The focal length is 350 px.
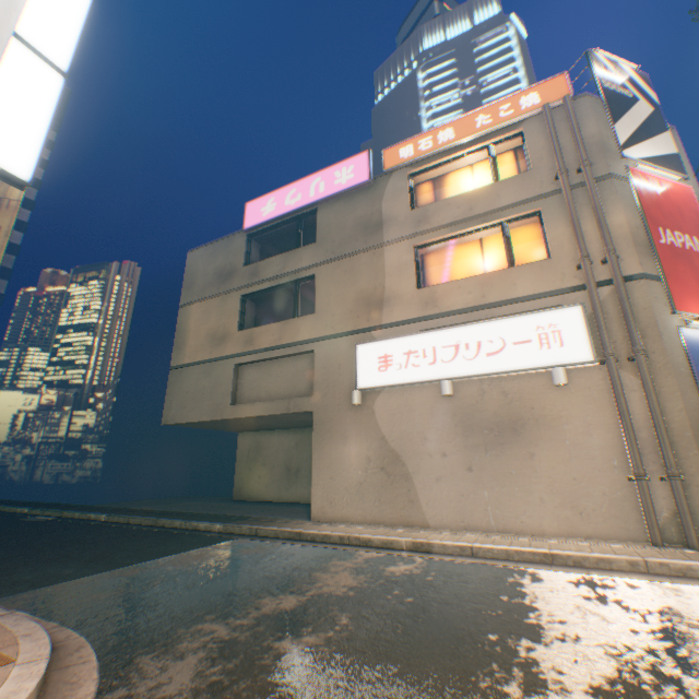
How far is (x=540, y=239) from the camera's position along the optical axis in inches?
402

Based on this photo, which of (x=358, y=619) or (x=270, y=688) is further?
(x=358, y=619)

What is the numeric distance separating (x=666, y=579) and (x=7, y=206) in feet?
115

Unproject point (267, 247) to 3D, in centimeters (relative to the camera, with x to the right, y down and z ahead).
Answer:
(-377, -467, 1599)

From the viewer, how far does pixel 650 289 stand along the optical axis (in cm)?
824

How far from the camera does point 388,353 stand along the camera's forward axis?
10.6 meters

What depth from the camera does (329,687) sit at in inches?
114

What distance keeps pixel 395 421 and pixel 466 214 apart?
22.1 ft

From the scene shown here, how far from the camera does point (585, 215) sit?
927cm

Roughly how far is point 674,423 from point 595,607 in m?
5.00

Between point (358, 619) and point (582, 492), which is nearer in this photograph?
point (358, 619)

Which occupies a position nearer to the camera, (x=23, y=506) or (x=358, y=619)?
(x=358, y=619)

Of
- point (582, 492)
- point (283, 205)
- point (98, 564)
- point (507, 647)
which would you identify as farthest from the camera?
point (283, 205)

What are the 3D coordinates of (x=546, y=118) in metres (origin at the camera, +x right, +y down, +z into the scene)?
(5.72, -6.71, 10.15)

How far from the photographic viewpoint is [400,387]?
10344 mm

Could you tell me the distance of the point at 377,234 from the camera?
12297 millimetres

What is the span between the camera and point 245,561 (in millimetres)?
6766

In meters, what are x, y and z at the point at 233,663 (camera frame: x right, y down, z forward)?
(-1.09, 2.94, 3.28)

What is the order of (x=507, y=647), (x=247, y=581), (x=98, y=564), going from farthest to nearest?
1. (x=98, y=564)
2. (x=247, y=581)
3. (x=507, y=647)

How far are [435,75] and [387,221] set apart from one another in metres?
53.2

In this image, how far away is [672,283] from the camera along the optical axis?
8.48 m

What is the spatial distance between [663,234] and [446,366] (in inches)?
255

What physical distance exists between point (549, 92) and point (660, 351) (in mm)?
8354
